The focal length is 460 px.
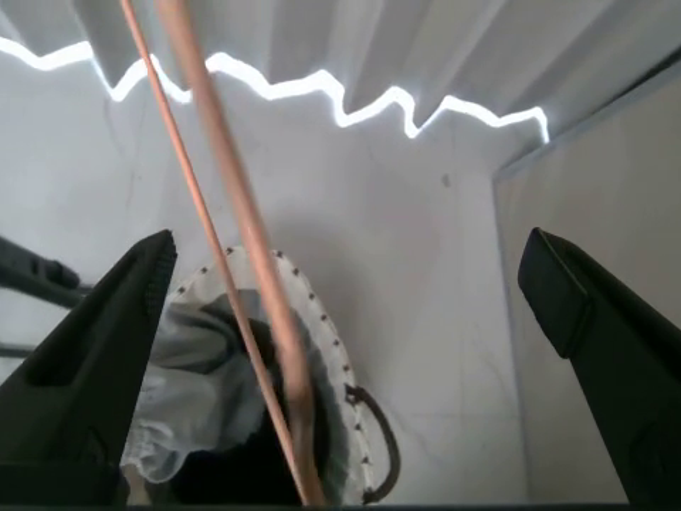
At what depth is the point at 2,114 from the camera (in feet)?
3.38

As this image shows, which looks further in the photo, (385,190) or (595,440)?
(385,190)

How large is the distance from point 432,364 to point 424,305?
140mm

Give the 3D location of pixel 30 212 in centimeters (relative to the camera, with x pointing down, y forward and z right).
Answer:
(-9.9, 99.6, -70.7)

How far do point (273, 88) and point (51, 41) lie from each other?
20.67 inches

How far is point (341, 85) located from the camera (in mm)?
1167

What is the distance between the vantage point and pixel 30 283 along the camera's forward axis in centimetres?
46.0

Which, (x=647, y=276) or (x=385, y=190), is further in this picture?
(x=385, y=190)

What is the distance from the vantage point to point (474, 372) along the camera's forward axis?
1122 millimetres

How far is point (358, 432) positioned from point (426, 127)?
0.89 m

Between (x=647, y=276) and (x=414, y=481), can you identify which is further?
(x=414, y=481)

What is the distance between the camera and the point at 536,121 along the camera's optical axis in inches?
50.38

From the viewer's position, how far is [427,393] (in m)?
1.09

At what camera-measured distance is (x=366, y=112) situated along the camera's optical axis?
3.968 feet

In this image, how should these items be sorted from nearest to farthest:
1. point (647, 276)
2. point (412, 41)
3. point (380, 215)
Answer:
point (647, 276)
point (412, 41)
point (380, 215)

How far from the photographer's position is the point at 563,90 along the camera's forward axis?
113.3 centimetres

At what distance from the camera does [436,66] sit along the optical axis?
41.40 inches

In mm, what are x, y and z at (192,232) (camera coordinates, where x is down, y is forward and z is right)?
(-55, 1059, -349)

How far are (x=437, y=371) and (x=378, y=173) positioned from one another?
1.682ft

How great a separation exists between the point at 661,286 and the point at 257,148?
2.929 ft

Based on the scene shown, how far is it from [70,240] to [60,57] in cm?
45.8

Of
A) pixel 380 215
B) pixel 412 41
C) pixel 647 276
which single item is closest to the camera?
pixel 647 276

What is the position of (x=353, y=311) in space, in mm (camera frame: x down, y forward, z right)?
(134, 1098, 32)
